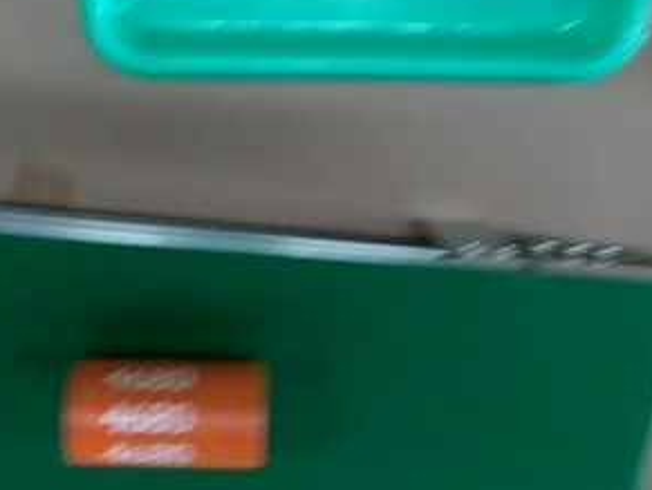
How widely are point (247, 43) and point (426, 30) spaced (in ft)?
0.28

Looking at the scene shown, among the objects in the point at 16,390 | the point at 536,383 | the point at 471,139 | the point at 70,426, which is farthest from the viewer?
the point at 471,139

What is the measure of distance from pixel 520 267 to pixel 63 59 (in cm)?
22.9

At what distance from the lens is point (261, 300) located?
373mm

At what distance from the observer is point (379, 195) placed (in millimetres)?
436

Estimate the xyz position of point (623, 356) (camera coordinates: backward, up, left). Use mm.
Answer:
(-400, -50, -131)

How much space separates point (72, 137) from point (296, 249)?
12.9cm

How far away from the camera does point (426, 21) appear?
1.354 ft

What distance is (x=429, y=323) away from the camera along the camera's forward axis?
1.258 feet

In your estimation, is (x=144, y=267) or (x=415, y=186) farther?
(x=415, y=186)

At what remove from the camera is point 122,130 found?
0.41 m

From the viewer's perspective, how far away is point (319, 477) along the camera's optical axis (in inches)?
15.75

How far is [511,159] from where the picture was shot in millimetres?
437

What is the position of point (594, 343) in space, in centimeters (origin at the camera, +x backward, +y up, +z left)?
(-39.6, -4.4, -11.7)

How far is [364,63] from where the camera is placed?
0.40m

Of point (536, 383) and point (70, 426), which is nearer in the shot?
point (70, 426)

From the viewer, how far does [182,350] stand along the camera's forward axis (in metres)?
0.38

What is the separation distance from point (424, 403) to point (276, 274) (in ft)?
0.30

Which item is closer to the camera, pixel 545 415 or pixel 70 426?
pixel 70 426

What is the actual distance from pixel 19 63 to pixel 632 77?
0.959ft

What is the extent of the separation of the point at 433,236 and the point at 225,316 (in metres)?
0.12

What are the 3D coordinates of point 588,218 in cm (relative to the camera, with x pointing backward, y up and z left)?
(-45.0, 1.3, -13.0)

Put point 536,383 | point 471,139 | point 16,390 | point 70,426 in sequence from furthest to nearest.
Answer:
point 471,139 > point 536,383 > point 16,390 > point 70,426
